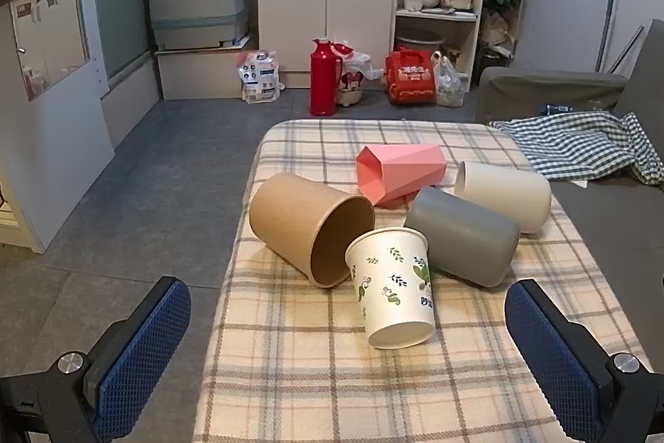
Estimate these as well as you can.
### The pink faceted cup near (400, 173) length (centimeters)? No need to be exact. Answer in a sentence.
The actual length of the pink faceted cup near (400, 173) is close to 11 centimeters.

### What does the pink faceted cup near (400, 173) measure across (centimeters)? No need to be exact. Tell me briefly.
The pink faceted cup near (400, 173) measures 7 centimeters across.

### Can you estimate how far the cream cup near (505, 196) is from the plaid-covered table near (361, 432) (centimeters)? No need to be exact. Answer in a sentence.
The direct distance between the plaid-covered table near (361, 432) and the cream cup near (505, 196) works out to 27 centimeters.

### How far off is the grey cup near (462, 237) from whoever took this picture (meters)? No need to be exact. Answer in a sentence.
The grey cup near (462, 237) appears at a camera distance of 0.33 meters.

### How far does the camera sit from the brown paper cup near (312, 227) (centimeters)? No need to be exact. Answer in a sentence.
Seen from the camera, the brown paper cup near (312, 227) lies at a depth of 30 centimeters.

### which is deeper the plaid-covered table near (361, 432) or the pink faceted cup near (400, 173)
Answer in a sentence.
Of the pair the plaid-covered table near (361, 432) and the pink faceted cup near (400, 173), the one farther out is the pink faceted cup.

